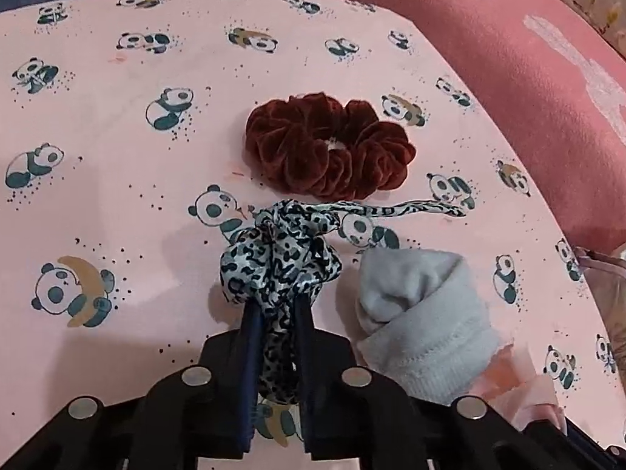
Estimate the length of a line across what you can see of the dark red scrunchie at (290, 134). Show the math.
Real span ≈ 8.2 cm
Edges: (245, 131), (410, 162)
Span in the image = √((410 - 245)² + (162 - 131)²) = 168 px
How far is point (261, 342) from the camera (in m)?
0.10
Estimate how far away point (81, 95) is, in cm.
17.8
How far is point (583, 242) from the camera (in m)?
0.33
